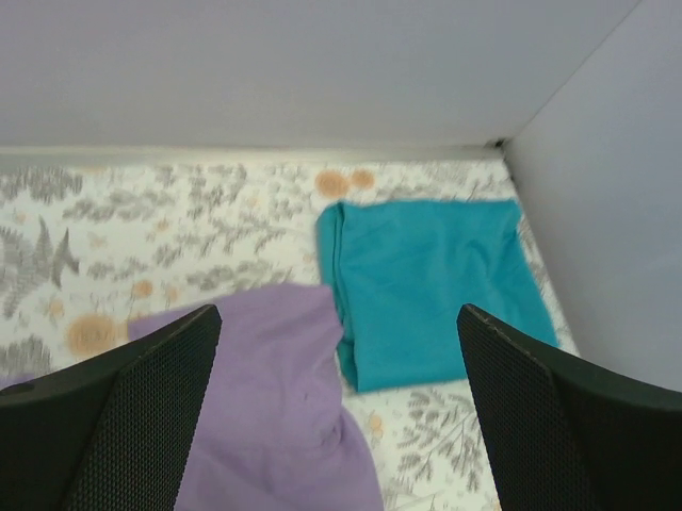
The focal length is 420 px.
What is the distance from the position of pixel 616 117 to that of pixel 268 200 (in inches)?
15.42

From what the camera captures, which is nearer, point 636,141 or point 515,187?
point 636,141

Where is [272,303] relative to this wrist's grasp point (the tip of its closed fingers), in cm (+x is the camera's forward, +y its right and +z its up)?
(27.1, -6.8, -2.5)

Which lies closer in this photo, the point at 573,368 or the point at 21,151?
the point at 573,368

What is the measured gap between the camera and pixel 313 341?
0.41 m

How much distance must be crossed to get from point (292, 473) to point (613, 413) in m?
0.35

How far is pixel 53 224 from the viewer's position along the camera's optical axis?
401 mm

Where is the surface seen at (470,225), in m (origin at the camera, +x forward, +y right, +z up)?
(0.484, 0.149, 0.041)

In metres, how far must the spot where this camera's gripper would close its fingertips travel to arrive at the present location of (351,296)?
0.27

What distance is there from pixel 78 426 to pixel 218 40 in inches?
14.45

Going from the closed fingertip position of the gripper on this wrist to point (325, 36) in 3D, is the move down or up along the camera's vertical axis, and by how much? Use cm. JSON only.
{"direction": "up", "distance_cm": 22.2}

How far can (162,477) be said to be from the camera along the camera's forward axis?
10.3cm

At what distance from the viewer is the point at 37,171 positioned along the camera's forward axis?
16.48 inches

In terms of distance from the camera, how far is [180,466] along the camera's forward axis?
114mm

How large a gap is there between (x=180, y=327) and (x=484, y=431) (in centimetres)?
9.4

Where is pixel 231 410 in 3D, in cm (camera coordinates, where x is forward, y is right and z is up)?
(37.2, -9.8, -13.4)

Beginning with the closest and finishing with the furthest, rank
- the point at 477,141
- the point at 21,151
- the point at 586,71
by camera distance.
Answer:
the point at 21,151
the point at 586,71
the point at 477,141

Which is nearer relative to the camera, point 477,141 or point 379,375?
point 379,375

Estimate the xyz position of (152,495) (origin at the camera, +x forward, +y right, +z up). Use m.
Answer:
(0.098, -0.045, -0.056)

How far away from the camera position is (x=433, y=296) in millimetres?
437

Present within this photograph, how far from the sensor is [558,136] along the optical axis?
52.4 cm

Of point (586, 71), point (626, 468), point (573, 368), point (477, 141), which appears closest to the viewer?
point (626, 468)

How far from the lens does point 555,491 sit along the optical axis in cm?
8.1

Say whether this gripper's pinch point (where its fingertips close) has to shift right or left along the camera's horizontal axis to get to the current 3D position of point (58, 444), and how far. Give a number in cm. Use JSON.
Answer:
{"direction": "left", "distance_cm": 4.4}

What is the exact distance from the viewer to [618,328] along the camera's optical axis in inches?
18.16

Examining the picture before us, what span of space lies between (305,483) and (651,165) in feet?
1.49

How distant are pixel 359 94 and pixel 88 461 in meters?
0.44
